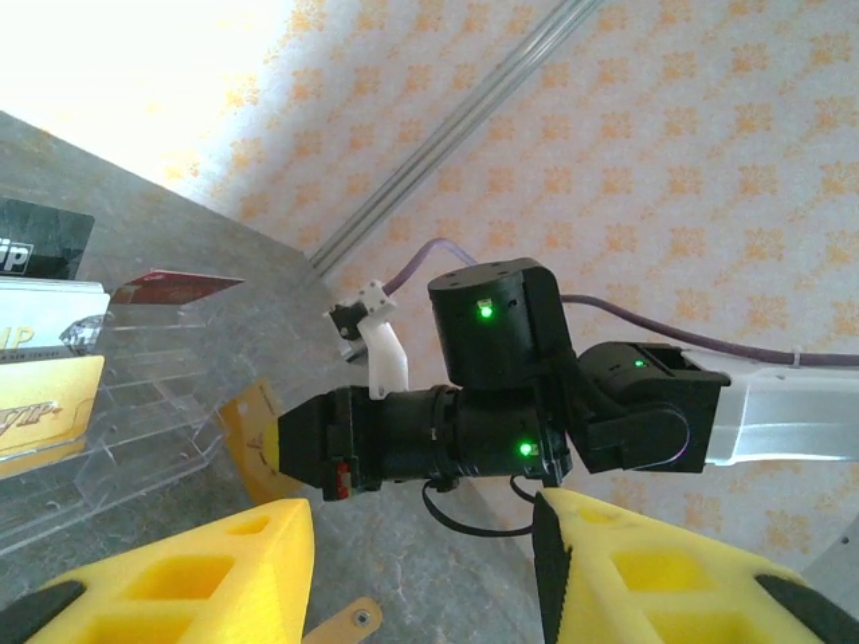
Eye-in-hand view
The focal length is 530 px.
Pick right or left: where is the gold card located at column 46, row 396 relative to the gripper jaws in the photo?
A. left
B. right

A

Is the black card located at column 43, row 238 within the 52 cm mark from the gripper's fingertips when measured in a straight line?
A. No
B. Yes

B

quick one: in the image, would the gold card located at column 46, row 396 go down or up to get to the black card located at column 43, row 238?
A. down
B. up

B

